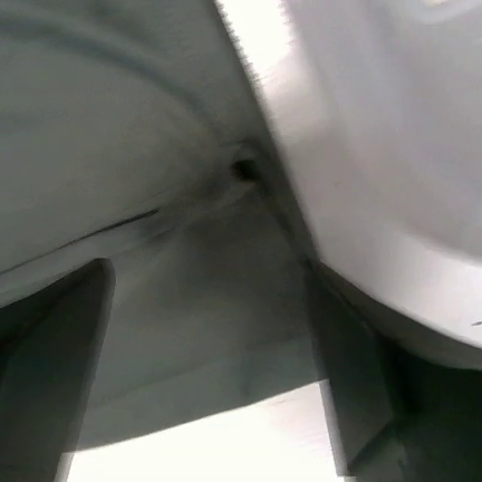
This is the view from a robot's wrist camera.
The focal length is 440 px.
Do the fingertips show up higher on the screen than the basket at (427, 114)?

nope

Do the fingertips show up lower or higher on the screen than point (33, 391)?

higher

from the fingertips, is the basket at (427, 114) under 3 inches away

nope

